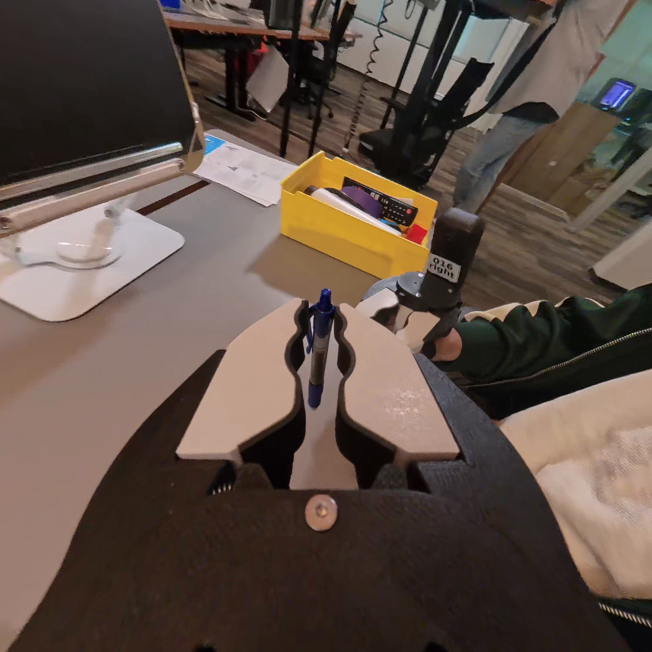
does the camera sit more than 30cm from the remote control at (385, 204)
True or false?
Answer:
True
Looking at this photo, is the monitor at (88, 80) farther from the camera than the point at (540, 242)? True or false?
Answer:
False
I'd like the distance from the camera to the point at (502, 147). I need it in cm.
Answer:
170.4cm
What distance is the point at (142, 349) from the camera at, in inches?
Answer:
13.2in
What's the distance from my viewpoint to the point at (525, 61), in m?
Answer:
1.274m
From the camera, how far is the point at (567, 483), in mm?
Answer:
295mm
